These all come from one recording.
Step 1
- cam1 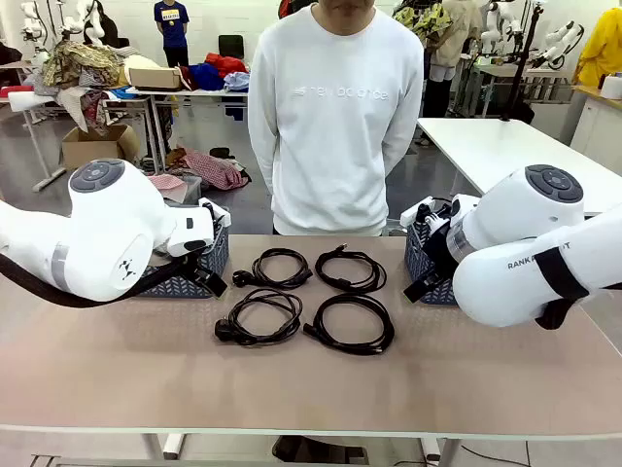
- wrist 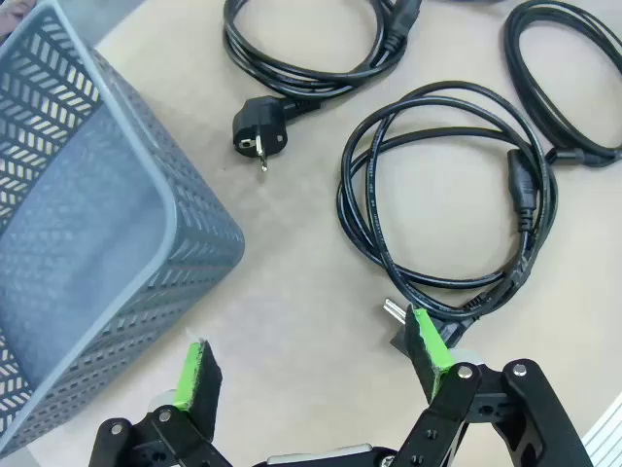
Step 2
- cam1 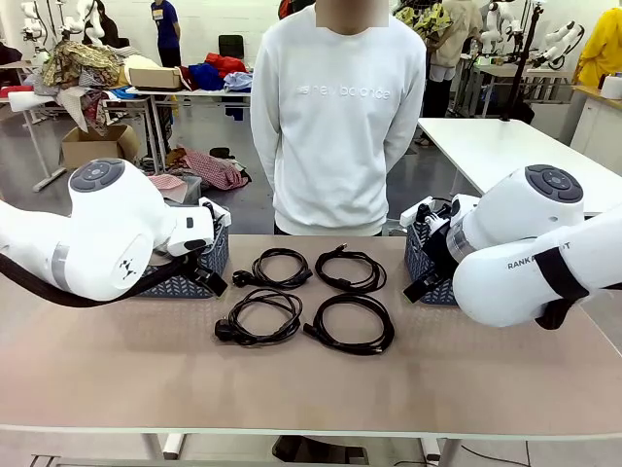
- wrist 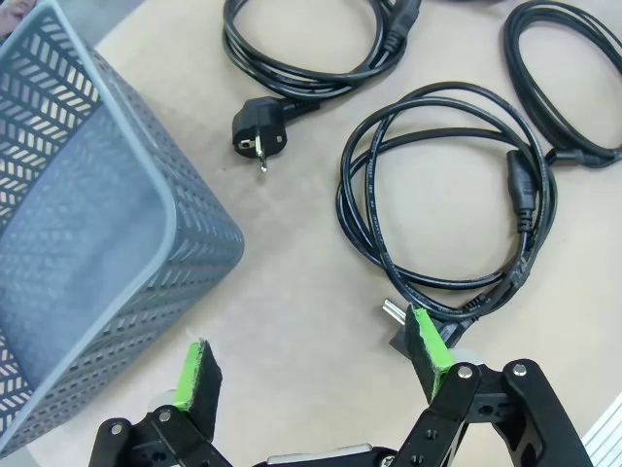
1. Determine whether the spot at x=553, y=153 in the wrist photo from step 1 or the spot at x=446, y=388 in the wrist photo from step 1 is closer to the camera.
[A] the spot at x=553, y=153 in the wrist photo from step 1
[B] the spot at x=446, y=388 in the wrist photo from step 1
B
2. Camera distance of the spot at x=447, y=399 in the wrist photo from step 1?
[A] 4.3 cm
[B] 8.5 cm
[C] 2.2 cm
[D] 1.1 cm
B
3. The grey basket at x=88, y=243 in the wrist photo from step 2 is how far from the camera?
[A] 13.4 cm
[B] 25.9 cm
B
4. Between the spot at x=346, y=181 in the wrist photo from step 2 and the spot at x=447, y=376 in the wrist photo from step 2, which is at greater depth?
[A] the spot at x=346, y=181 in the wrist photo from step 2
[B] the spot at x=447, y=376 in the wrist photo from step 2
A
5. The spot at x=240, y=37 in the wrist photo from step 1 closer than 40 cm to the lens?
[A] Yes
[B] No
A
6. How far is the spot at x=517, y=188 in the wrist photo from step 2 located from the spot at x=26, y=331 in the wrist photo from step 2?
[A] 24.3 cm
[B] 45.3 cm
B
